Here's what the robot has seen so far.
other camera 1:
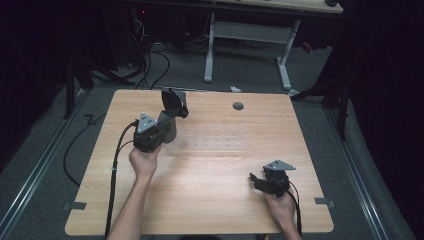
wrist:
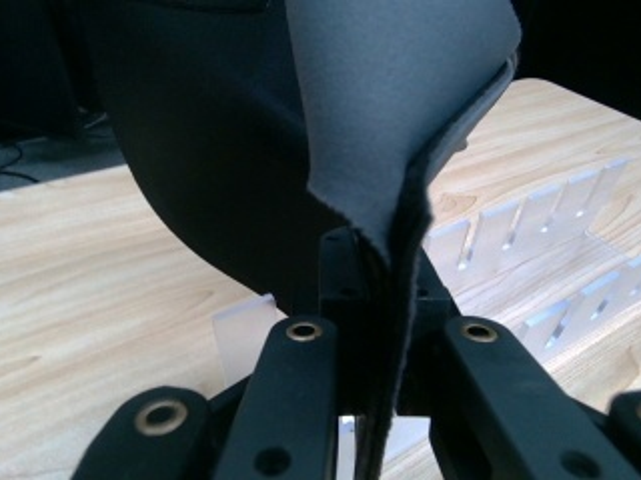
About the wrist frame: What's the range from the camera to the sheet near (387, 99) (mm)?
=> 68
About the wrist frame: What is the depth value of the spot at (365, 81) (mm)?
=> 67
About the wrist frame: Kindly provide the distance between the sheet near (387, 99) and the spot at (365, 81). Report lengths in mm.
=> 4
